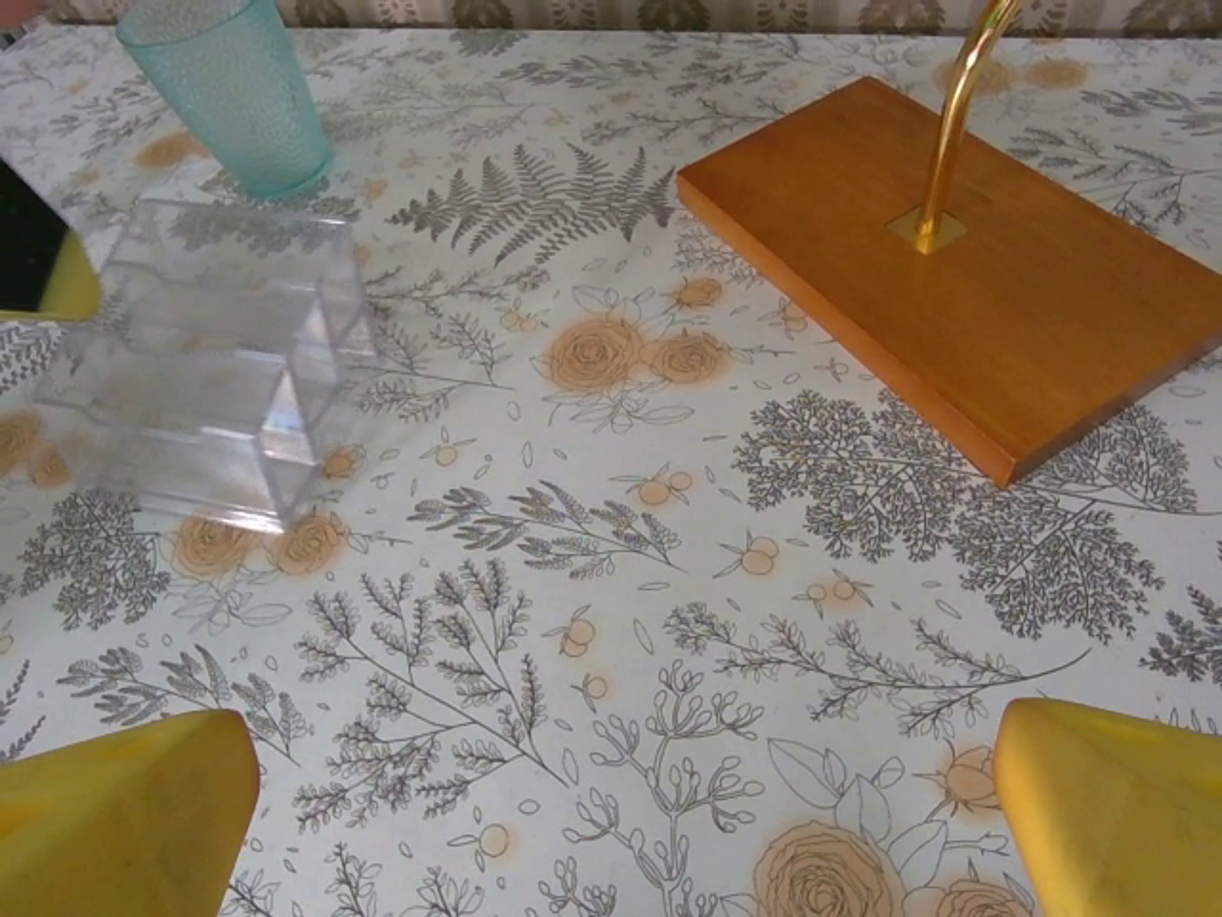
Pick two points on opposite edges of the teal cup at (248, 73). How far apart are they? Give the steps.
Real size ≈ 7.0 cm
Edge pixels: (185, 123), (291, 41)
Size in the image = √((291 - 185)² + (123 - 41)²) = 134 px
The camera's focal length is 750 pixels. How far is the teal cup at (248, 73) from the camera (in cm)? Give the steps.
Depth = focal length × real size / size in the image = 750 × 7.0 / 134 = 39.2 cm
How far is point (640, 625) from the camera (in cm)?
25.7
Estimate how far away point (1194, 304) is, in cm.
27.4
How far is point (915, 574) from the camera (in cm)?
25.2
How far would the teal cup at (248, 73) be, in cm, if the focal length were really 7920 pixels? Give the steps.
Depth = focal length × real size / size in the image = 7920 × 7.0 / 134 = 413.7 cm
